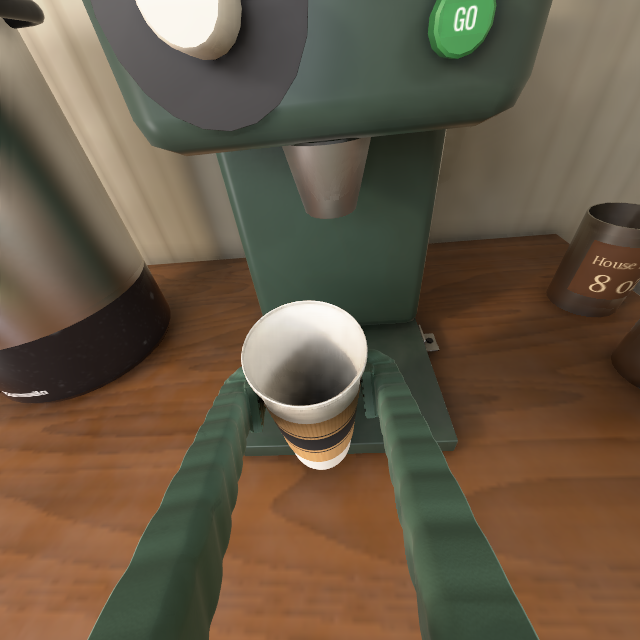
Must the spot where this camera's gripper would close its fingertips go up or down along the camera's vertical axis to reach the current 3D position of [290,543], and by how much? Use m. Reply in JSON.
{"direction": "down", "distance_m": 0.127}

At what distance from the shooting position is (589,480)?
245mm

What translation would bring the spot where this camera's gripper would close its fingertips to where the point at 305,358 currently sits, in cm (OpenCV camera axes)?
(-0.6, -1.8, 1.5)

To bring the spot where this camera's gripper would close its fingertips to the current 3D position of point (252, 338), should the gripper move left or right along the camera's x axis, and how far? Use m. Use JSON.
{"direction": "left", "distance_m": 0.039}

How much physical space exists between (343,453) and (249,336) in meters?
0.118

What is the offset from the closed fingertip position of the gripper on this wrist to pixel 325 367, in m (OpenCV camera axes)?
(0.011, -0.010, 0.018)

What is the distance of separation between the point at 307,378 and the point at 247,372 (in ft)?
0.297

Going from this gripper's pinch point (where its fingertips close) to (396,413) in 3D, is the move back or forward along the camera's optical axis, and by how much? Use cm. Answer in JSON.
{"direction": "back", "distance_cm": 9.2}

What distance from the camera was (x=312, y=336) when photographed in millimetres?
230

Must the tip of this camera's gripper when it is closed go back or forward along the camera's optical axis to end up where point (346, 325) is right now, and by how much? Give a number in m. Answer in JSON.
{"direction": "back", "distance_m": 0.026}

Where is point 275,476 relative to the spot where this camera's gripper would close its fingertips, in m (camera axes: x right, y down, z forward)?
(-0.035, 0.095, 0.043)

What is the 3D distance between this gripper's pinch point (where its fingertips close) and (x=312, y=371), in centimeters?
2.4

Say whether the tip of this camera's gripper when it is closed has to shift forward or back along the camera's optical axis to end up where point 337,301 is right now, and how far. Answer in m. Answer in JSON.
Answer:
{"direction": "forward", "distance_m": 0.120}

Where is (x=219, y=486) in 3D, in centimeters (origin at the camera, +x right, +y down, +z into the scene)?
(-3.6, 5.9, 10.4)

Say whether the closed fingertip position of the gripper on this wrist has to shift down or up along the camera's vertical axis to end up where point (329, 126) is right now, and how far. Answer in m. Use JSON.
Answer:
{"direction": "up", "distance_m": 0.145}

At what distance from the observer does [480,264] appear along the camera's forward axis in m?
0.502

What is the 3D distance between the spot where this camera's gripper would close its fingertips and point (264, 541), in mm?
133

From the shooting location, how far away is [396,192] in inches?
10.47

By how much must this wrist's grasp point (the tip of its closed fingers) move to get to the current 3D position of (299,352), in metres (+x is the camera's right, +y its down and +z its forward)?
(-0.010, -0.024, 0.010)

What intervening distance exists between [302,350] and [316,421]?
80 mm
